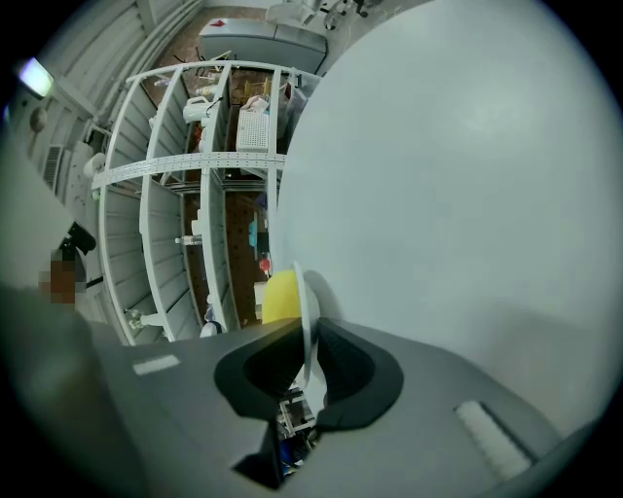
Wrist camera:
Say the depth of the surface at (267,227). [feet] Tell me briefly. Somewhere near 3.3 feet.
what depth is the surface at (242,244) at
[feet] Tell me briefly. The camera is 4.7 feet from the surface at (242,244).
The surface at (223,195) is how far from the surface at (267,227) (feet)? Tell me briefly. I get 2.3 feet.
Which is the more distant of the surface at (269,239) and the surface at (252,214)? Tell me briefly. My answer is the surface at (252,214).
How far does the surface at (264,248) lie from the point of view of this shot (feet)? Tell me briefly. It's roughly 3.3 feet from the lens.
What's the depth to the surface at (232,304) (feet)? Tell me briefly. About 4.4 feet from the camera.
